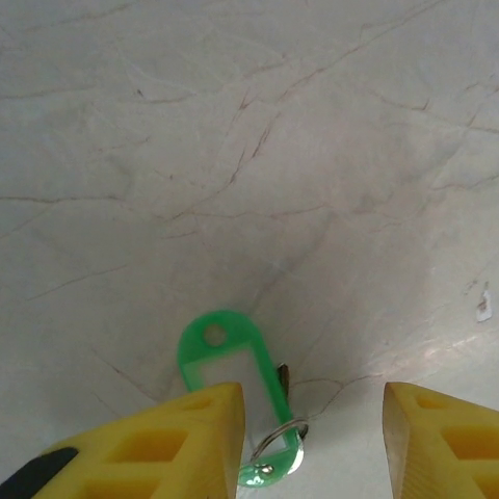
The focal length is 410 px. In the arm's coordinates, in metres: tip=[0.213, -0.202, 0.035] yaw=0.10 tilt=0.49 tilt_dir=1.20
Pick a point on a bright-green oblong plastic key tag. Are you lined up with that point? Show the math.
Bright-green oblong plastic key tag: at (222, 347)
Spot straight below the gripper: (297, 379)
Gap right in the picture ≈ -0.019 m
Gap up in the picture ≈ 0.010 m
Picture right, in the arm's axes = (cos(yaw), sin(yaw)) = (cos(0.10), sin(0.10)) = (0.995, 0.100)
Picture up, in the arm's axes = (-sin(yaw), cos(yaw)) = (-0.100, 0.995)
Move = gap right × picture right + gap up × picture up = -0.019 × (0.995, 0.100) + 0.010 × (-0.100, 0.995) = (-0.020, 0.008) m
Target = tip + move = (0.213, -0.202) + (-0.020, 0.008) = (0.193, -0.194) m
Distance to move = √((-0.020)² + 0.008²) = 0.022 m
Lined up (within 0.02 m)? 0.022 ≥ 0.02, so no
